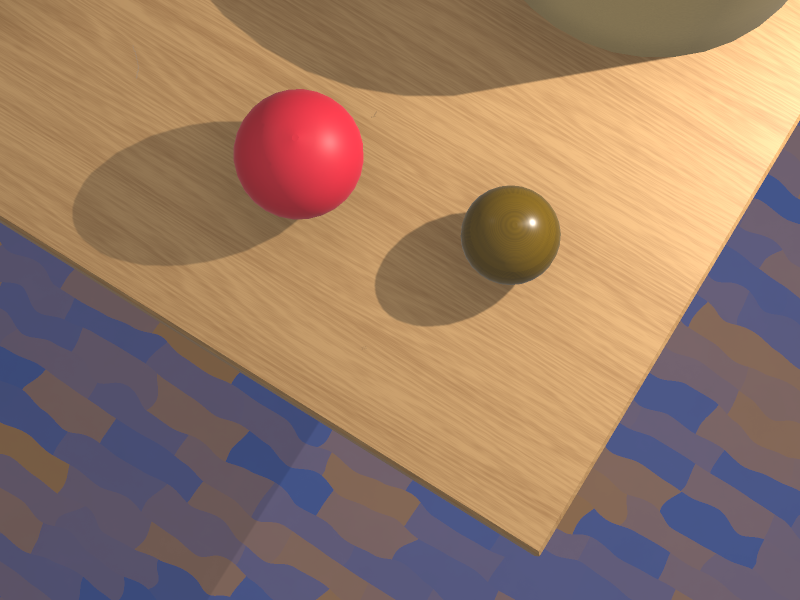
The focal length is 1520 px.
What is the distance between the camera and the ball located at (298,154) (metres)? 0.746 meters
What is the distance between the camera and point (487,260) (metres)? 0.765 meters
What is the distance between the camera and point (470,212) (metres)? 0.773 meters
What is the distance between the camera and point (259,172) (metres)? 0.754 meters
